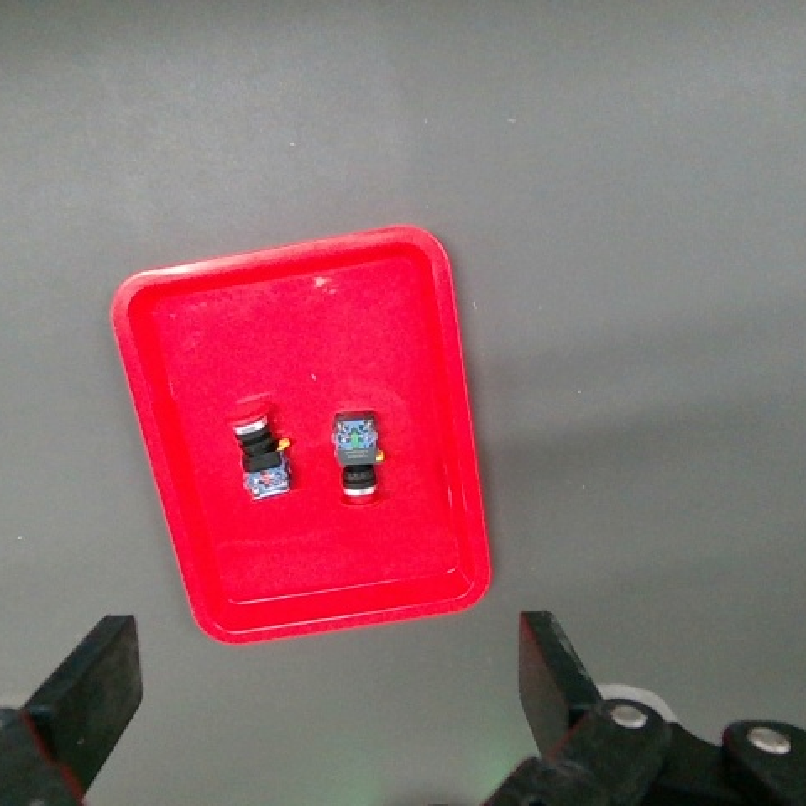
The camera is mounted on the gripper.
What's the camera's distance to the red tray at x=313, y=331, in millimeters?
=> Maybe 531 millimeters.
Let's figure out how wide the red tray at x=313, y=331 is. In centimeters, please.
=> 26.5 centimeters, roughly.
